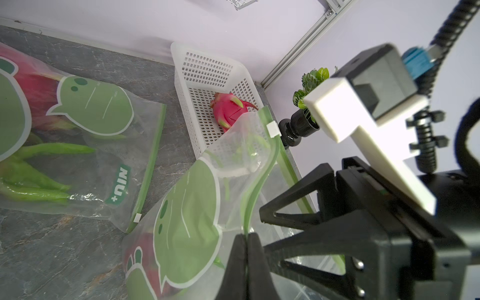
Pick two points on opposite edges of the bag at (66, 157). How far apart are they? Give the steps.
Physical span ≈ 19.9 cm
Endpoints: (56, 213), (82, 77)
Apparent span = √((82 − 56)² + (213 − 77)²) = 138 px
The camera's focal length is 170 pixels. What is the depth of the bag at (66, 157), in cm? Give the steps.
Depth = focal length × physical span ÷ apparent span = 170 × 19.9 ÷ 138 = 24.5 cm
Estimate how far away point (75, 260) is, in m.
0.253
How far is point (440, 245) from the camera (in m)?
0.071
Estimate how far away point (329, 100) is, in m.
0.088
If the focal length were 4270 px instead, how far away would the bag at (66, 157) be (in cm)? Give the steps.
Depth = focal length × physical span ÷ apparent span = 4270 × 19.9 ÷ 138 = 615.7 cm
